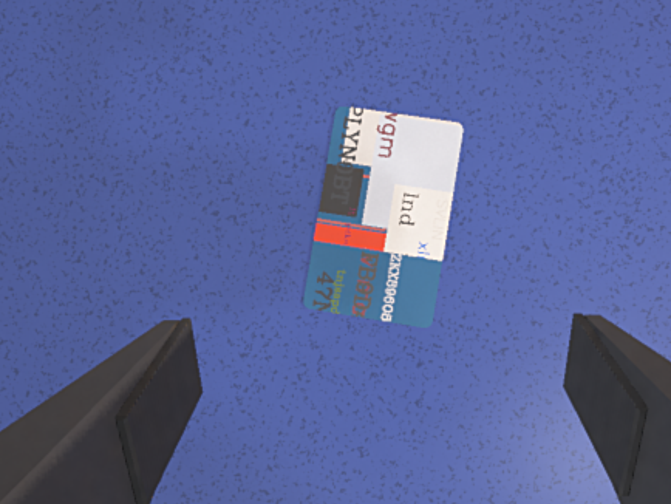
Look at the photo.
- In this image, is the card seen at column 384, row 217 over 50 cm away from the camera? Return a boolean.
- false
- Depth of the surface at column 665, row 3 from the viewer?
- 21.9 cm
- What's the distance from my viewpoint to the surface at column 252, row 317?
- 23.6 cm
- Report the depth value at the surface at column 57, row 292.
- 25.1 cm
